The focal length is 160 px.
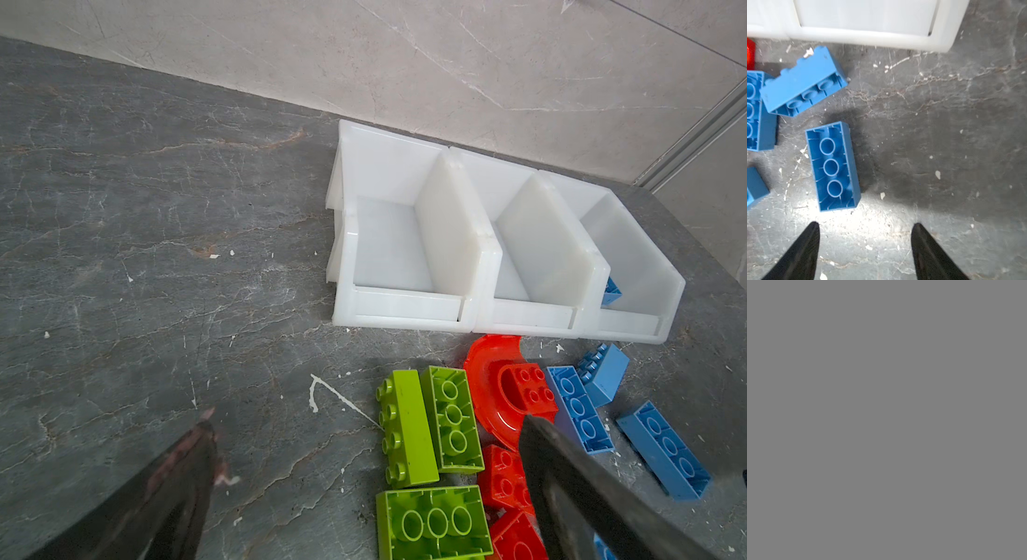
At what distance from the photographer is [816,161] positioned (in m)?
0.123

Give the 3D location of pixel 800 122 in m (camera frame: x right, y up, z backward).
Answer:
(-0.085, 0.016, -0.144)

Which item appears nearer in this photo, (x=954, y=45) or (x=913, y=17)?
(x=913, y=17)

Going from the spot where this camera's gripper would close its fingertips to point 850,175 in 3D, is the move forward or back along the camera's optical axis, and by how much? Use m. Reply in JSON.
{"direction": "forward", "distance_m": 0.027}

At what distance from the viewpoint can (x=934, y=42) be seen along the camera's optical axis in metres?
0.105

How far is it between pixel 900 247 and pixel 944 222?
0.043 meters

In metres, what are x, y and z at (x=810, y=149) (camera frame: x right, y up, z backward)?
(-0.063, -0.007, -0.122)

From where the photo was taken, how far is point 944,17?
96mm

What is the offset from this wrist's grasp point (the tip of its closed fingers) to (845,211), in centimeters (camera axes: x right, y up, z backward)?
(-2.6, -1.3, -5.0)

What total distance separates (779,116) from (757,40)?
7.7 centimetres

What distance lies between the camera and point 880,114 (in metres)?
0.140

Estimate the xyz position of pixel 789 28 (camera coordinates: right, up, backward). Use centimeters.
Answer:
(-7.1, 7.6, -10.6)

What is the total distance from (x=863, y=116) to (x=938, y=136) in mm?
67

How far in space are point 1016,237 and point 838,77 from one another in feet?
0.603

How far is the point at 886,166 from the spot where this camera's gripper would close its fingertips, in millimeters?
56

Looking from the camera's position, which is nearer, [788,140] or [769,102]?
[769,102]

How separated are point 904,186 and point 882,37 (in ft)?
0.358

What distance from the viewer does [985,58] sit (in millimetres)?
135

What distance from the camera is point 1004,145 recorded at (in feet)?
0.446

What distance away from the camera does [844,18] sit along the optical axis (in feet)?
0.334

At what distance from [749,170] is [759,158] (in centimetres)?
1.5

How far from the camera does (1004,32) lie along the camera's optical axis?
0.134 m

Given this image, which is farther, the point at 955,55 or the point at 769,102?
the point at 955,55

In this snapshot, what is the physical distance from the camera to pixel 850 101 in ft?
0.462

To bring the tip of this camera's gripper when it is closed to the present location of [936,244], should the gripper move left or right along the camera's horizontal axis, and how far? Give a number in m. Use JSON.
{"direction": "right", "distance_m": 0.036}
